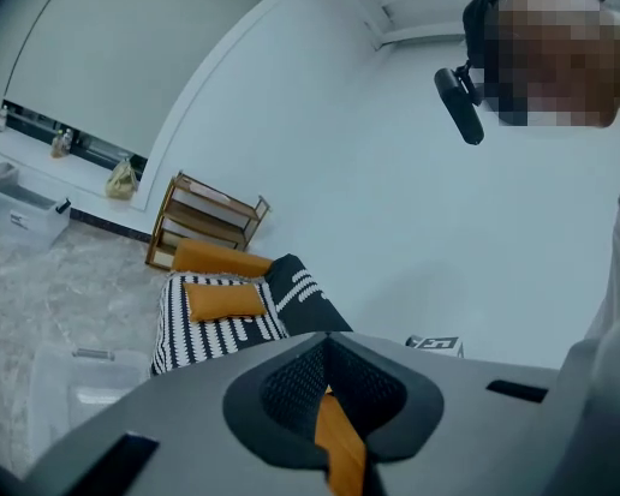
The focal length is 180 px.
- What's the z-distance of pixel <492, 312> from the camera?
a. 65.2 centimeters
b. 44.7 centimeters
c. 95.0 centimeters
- b
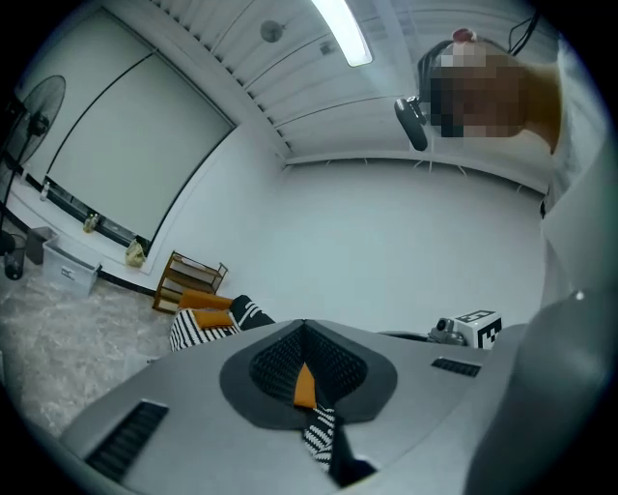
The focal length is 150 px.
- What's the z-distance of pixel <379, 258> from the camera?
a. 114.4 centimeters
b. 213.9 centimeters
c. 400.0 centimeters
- a
